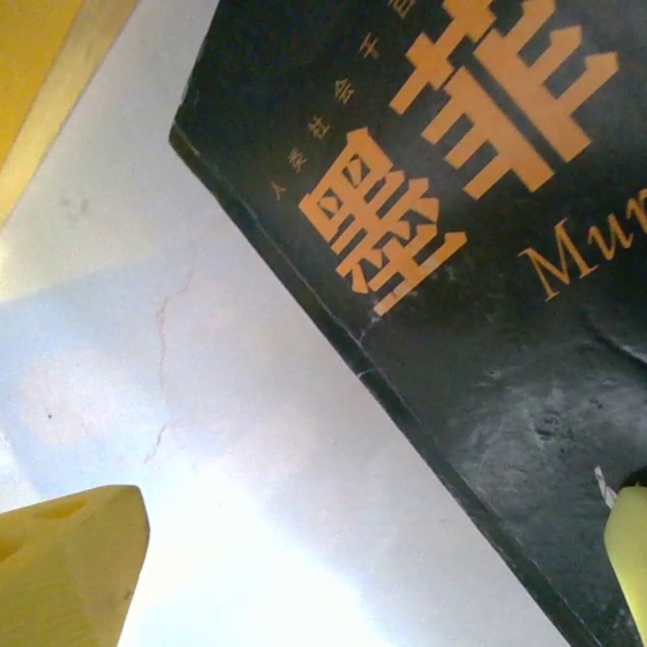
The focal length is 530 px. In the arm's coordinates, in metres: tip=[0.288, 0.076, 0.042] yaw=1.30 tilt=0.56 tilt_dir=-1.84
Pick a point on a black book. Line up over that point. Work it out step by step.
Black book: pixel (553, 202)
Going straight down, the gripper lands at: (446, 434)
Error right in the picture ≈ 0.015 m
Error up in the picture ≈ 0.052 m
Picture right, in the arm's axes = (cos(yaw), sin(yaw)) = (cos(1.30), sin(1.30)) = (0.267, 0.964)
Picture up, in the arm's axes = (-sin(yaw), cos(yaw)) = (-0.964, 0.267)
Move = error right * picture right + error up * picture up = 0.015 * (0.267, 0.964) + 0.052 * (-0.964, 0.267) = (-0.046, 0.028) m
New position = tip + move = (0.288, 0.076) + (-0.046, 0.028) = (0.242, 0.104) m
Length of the move = sqrt((-0.046)^2 + 0.028^2) = 0.054 m
Lined up before moving (within 0.02 m)? 0.054 >= 0.02, so no
